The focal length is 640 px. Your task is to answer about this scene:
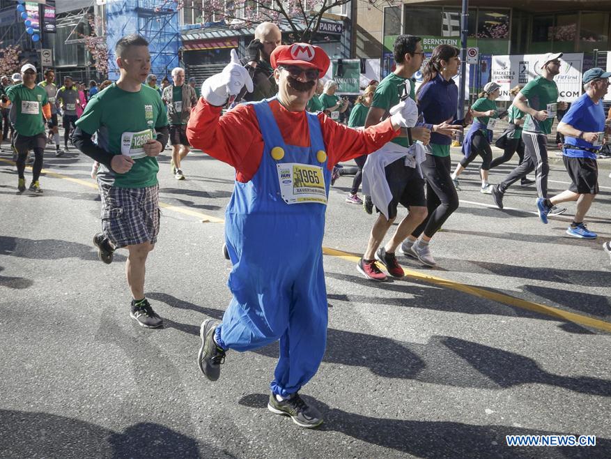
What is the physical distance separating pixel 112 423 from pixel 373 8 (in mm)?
31598

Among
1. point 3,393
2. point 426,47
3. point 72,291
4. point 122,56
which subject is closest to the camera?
point 3,393

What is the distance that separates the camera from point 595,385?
11.6 ft

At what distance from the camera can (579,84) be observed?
17.8m

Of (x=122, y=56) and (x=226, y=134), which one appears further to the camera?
(x=122, y=56)

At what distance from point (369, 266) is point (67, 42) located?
55.7 m

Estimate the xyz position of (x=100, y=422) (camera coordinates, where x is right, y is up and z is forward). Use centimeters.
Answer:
(-100, -94, 314)

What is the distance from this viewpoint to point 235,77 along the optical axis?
2.62m

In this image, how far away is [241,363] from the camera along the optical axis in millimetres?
3836

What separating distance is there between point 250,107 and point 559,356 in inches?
96.0

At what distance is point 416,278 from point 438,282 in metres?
0.20

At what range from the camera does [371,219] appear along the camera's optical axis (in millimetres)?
8301

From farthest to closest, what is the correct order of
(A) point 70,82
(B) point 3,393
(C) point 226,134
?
1. (A) point 70,82
2. (B) point 3,393
3. (C) point 226,134

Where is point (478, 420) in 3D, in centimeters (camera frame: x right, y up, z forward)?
(85, -94, 317)

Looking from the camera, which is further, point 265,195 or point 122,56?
point 122,56

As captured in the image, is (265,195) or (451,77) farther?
(451,77)

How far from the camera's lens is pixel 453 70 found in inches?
217

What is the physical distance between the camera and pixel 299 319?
10.0 feet

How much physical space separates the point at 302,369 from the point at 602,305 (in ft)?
9.54

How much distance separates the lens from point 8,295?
205 inches

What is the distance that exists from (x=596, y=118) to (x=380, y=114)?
10.0 ft

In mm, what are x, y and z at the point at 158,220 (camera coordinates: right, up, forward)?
(-1046, 62, 4569)

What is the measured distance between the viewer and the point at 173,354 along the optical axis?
13.0ft
